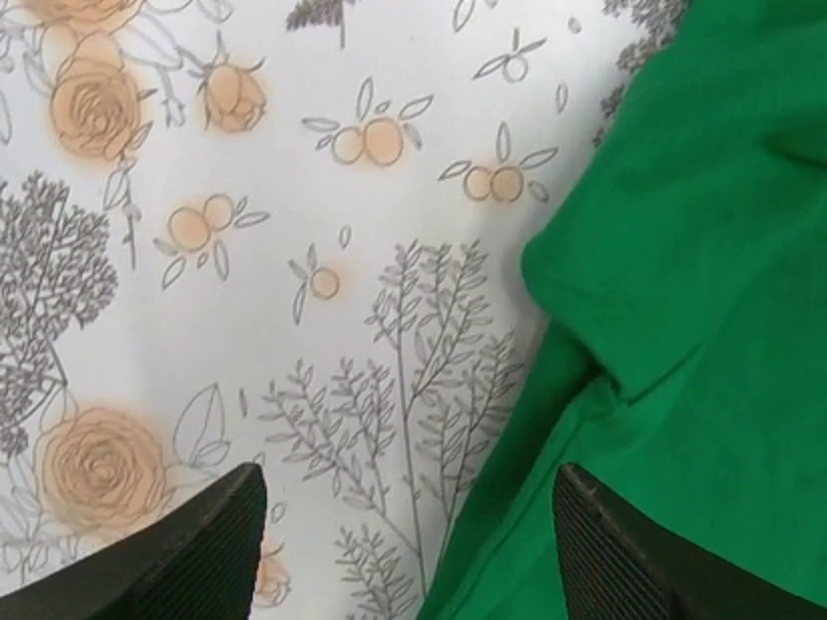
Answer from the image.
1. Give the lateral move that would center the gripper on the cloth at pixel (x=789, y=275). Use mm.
right 104
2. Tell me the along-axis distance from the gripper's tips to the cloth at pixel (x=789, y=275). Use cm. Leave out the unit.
8.0
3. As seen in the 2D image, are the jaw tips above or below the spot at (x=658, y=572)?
above
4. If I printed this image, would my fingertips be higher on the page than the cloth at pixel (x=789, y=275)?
no
